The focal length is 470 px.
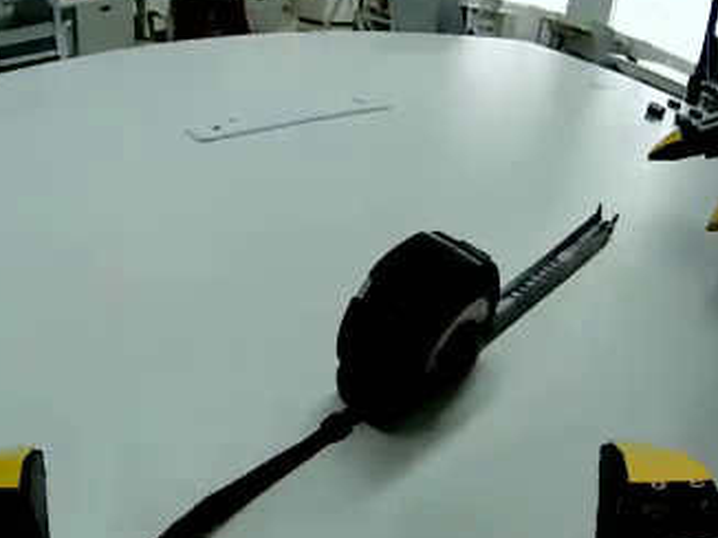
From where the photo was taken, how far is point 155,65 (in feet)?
2.261

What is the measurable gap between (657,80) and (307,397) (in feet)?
9.500

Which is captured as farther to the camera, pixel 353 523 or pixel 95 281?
pixel 95 281

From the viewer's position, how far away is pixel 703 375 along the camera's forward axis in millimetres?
263

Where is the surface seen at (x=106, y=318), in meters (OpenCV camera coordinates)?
(-0.150, 0.033, 0.249)

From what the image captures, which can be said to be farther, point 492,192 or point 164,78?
point 164,78

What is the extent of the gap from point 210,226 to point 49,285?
0.422 ft

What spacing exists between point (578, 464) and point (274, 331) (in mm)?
184

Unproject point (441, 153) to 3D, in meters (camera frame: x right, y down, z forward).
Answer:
(0.091, -0.126, 0.498)

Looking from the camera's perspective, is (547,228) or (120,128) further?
(120,128)

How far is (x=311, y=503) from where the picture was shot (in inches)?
7.29

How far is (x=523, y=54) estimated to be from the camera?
4.025ft

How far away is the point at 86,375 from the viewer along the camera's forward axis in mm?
214

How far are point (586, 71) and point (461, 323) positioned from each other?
4.335 feet

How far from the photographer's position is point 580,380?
25.7cm

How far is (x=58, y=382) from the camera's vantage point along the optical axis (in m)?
0.207

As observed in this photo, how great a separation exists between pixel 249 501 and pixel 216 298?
0.134m

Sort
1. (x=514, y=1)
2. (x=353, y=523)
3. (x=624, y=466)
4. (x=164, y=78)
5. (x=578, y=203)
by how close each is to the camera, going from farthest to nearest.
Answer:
(x=514, y=1)
(x=164, y=78)
(x=578, y=203)
(x=353, y=523)
(x=624, y=466)

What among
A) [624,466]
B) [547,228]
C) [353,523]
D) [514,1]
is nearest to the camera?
[624,466]

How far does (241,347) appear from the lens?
25.0 cm

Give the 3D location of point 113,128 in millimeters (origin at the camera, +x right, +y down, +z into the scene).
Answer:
(-279, -153, 459)

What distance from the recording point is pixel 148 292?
27.2 centimetres

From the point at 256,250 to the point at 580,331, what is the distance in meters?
0.231
